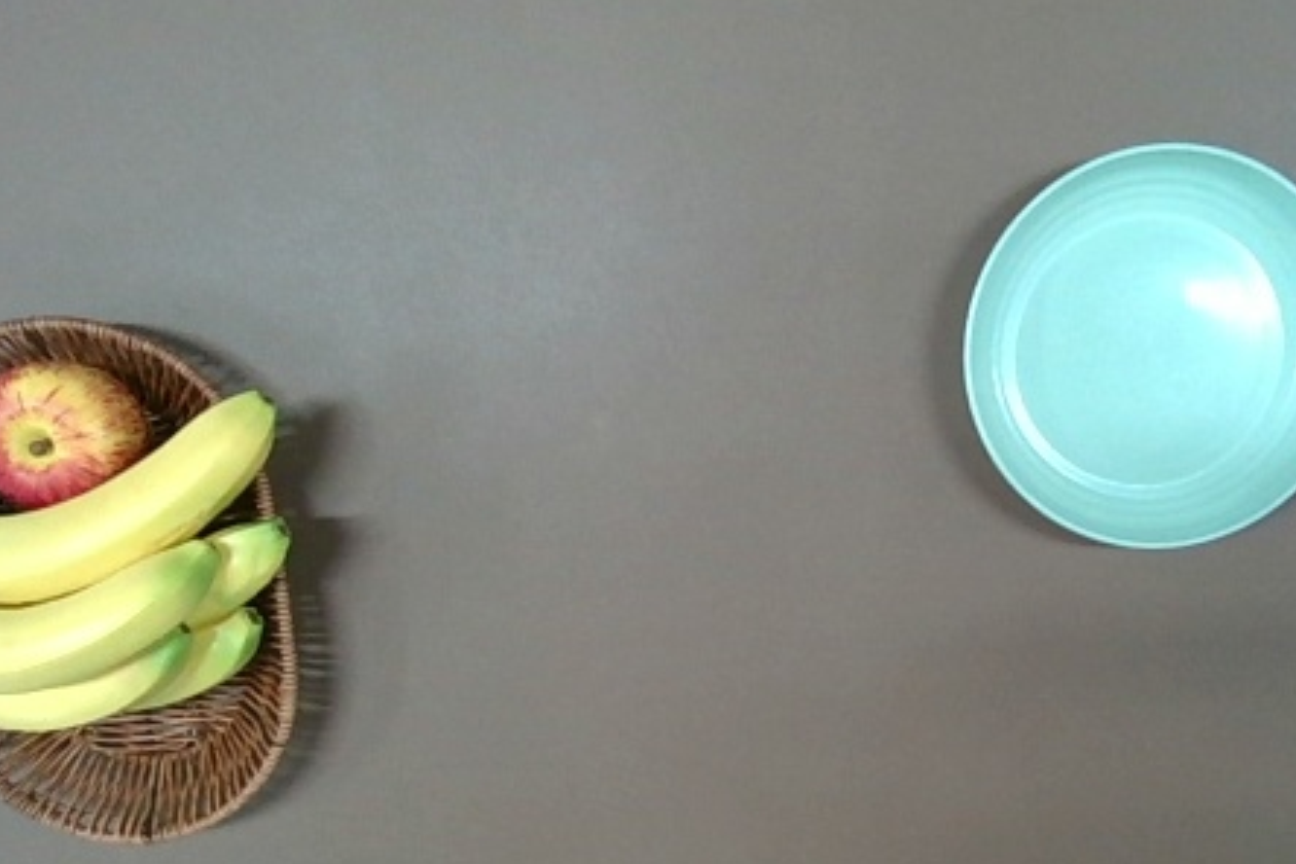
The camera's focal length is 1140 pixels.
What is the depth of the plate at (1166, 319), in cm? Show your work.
Physical size ≈ 20.0 cm
Opposite edges: (1163, 144), (1163, 547)
Apparent size = 547 - 144 = 403 px
Distance from the camera = focal length × physical size / apparent size = 1140 × 20.0 / 403 = 56.6 cm
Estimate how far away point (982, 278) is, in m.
0.557
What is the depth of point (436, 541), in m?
0.613
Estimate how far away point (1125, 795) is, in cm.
63.3
